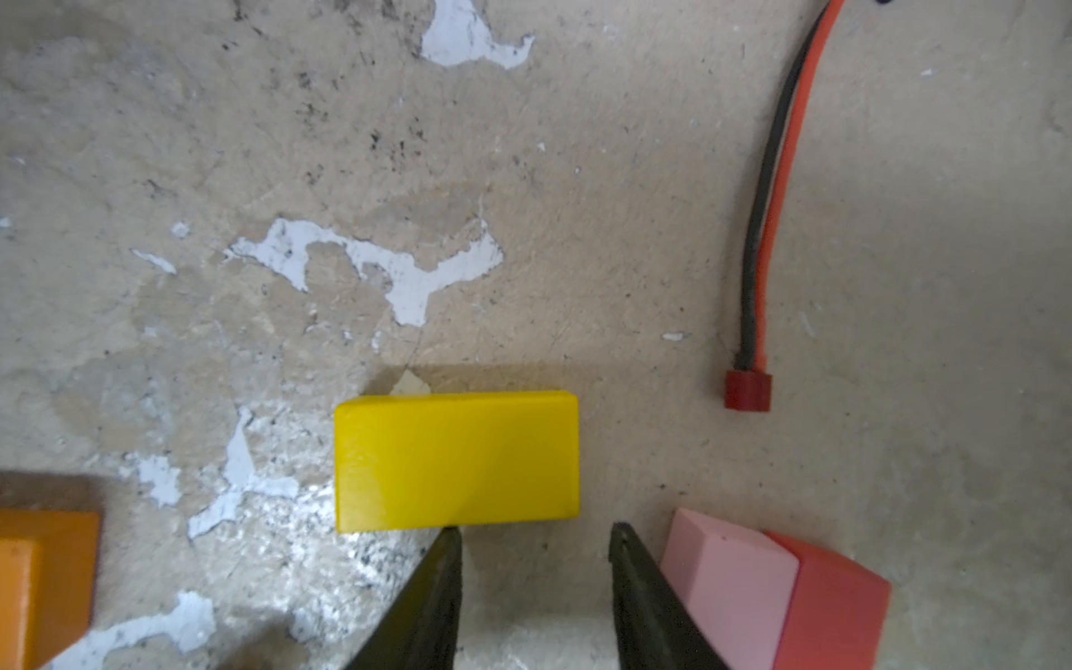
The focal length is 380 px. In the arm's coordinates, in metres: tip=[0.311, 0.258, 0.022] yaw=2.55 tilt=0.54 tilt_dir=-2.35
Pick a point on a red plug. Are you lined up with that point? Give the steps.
Red plug: pixel (746, 382)
Going straight down, the gripper lands at: (526, 527)
Gap right in the picture ≈ 0.061 m
Gap up in the picture ≈ 0.038 m
Picture right, in the arm's axes = (cos(yaw), sin(yaw)) = (cos(2.55), sin(2.55)) = (-0.830, 0.558)
Picture up, in the arm's axes = (-sin(yaw), cos(yaw)) = (-0.558, -0.830)
Move = gap right × picture right + gap up × picture up = 0.061 × (-0.830, 0.558) + 0.038 × (-0.558, -0.830) = (-0.072, 0.002) m
New position = tip + move = (0.311, 0.258) + (-0.072, 0.002) = (0.239, 0.260) m
Length of the move = √((-0.072)² + 0.002²) = 0.072 m
Lined up (within 0.02 m)? 0.072 ≥ 0.02, so no
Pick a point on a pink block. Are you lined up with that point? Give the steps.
Pink block: pixel (727, 568)
Going straight down, the gripper lands at: (526, 527)
Gap right in the picture ≈ 0.051 m
Gap up in the picture ≈ -0.006 m
Picture right, in the arm's axes = (cos(yaw), sin(yaw)) = (cos(2.55), sin(2.55)) = (-0.830, 0.558)
Picture up, in the arm's axes = (-sin(yaw), cos(yaw)) = (-0.558, -0.830)
Move = gap right × picture right + gap up × picture up = 0.051 × (-0.830, 0.558) + (-0.006) × (-0.558, -0.830) = (-0.039, 0.033) m
New position = tip + move = (0.311, 0.258) + (-0.039, 0.033) = (0.272, 0.291) m
Length of the move = √((-0.039)² + 0.033²) = 0.051 m
Lined up (within 0.02 m)? 0.051 ≥ 0.02, so no
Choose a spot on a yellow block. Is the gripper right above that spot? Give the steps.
Yellow block: pixel (452, 459)
Going straight down, the gripper lands at: (526, 527)
Gap right in the picture ≈ -0.019 m
Gap up in the picture ≈ 0.022 m
Picture right, in the arm's axes = (cos(yaw), sin(yaw)) = (cos(2.55), sin(2.55)) = (-0.830, 0.558)
Picture up, in the arm's axes = (-sin(yaw), cos(yaw)) = (-0.558, -0.830)
Move = gap right × picture right + gap up × picture up = -0.019 × (-0.830, 0.558) + 0.022 × (-0.558, -0.830) = (0.003, -0.029) m
New position = tip + move = (0.311, 0.258) + (0.003, -0.029) = (0.314, 0.229) m
Length of the move = √(0.003² + (-0.029)²) = 0.029 m
Lined up (within 0.02 m)? 0.029 ≥ 0.02, so no
